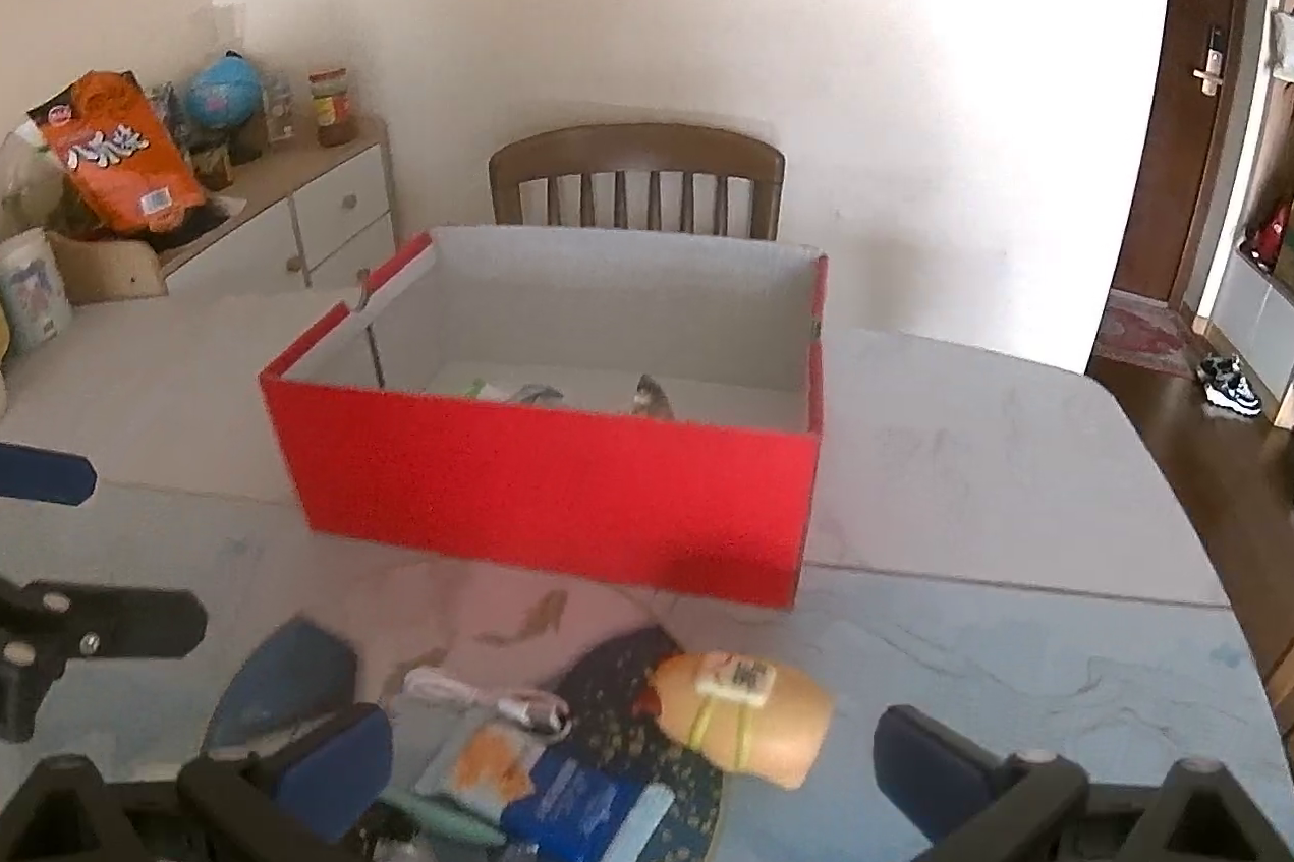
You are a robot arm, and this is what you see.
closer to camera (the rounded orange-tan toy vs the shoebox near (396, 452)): rounded orange-tan toy
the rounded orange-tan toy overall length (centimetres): 7.3
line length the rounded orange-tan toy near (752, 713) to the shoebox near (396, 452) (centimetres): 20.8
